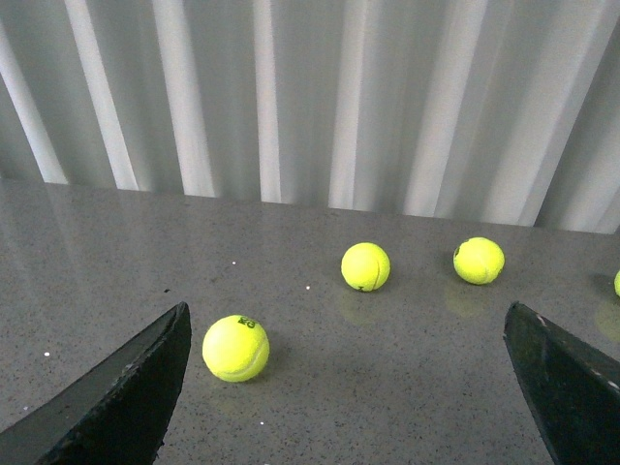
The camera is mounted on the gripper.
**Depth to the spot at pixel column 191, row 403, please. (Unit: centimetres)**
37.6 cm.

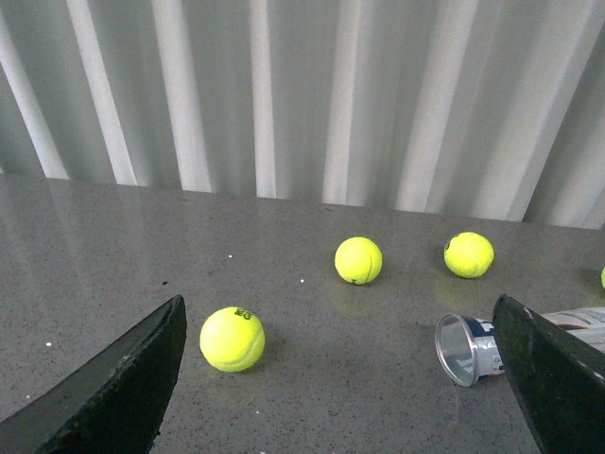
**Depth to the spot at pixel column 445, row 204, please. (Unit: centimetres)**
74.6 cm.

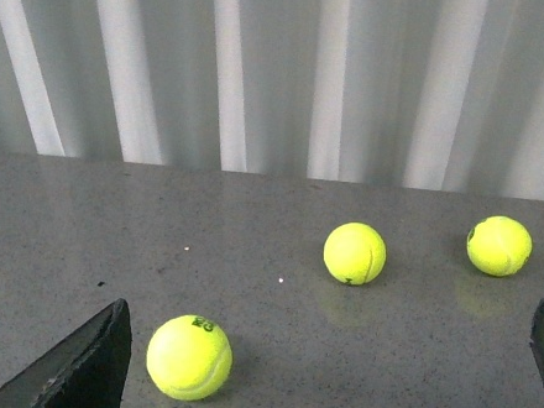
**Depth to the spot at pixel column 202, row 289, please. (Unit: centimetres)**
51.8 cm.

